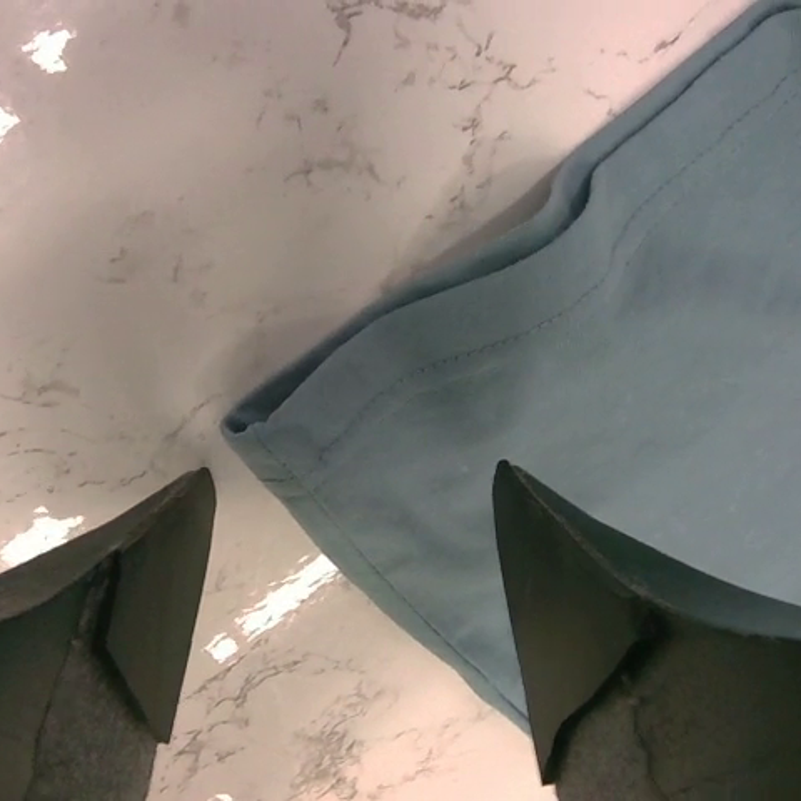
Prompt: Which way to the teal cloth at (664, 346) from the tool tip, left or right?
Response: Right

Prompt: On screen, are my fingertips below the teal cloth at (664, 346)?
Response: Yes

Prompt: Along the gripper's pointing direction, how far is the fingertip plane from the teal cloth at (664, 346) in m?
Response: 0.048 m

